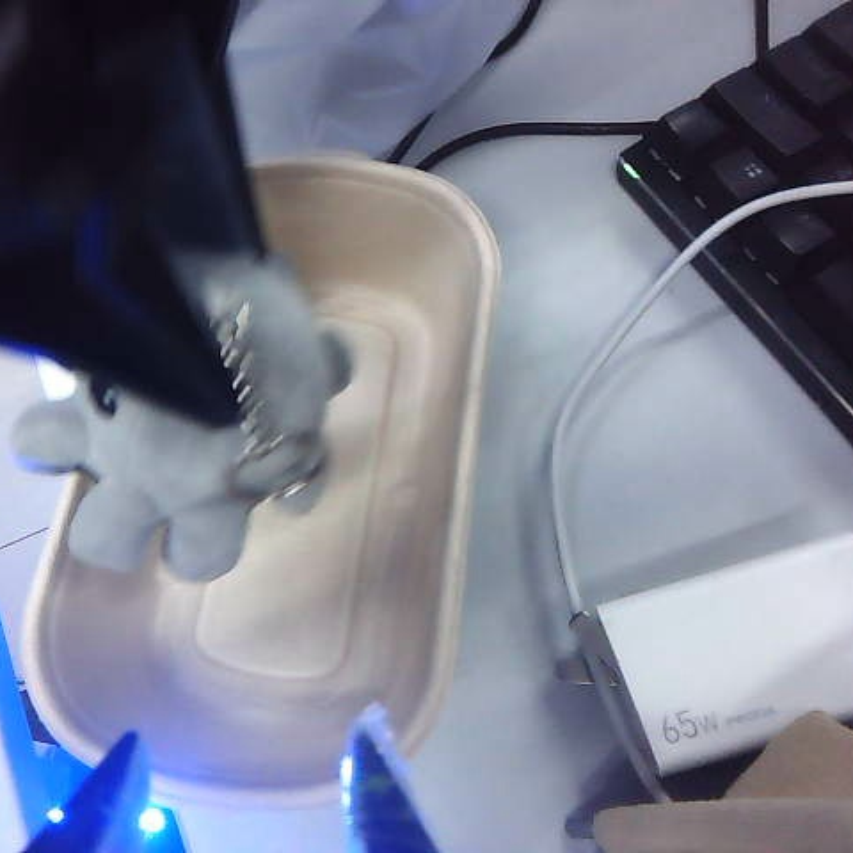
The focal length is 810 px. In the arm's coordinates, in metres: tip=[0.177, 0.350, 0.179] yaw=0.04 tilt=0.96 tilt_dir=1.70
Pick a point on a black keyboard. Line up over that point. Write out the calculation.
Black keyboard: at (791, 119)
Where the gripper would land: (354, 758)
Error right in the picture: about 0.137 m
Error up in the picture: about 0.186 m
Picture right, in the arm's axes = (cos(yaw), sin(yaw)) = (cos(0.04), sin(0.04)) = (0.999, 0.040)
Picture up, in the arm's axes = (-sin(yaw), cos(yaw)) = (-0.040, 0.999)
Move = error right * picture right + error up * picture up = 0.137 * (0.999, 0.040) + 0.186 * (-0.040, 0.999) = (0.129, 0.191) m
Target = tip + move = (0.177, 0.350) + (0.129, 0.191) = (0.306, 0.541) m
Distance to move = sqrt(0.129^2 + 0.191^2) = 0.230 m
Lined up to begin with (within 0.02 m)? 0.230 >= 0.02, so no
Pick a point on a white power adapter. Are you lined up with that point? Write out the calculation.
White power adapter: at (727, 653)
Where the gripper would land: (354, 758)
Error right in the picture: about 0.092 m
Error up in the picture: about 0.025 m
Picture right, in the arm's axes = (cos(yaw), sin(yaw)) = (cos(0.04), sin(0.04)) = (0.999, 0.040)
Picture up, in the arm's axes = (-sin(yaw), cos(yaw)) = (-0.040, 0.999)
Move = error right * picture right + error up * picture up = 0.092 * (0.999, 0.040) + 0.025 * (-0.040, 0.999) = (0.091, 0.029) m
Target = tip + move = (0.177, 0.350) + (0.091, 0.029) = (0.268, 0.379) m
Distance to move = sqrt(0.091^2 + 0.029^2) = 0.096 m
Lined up (within 0.02 m)? 0.096 >= 0.02, so no
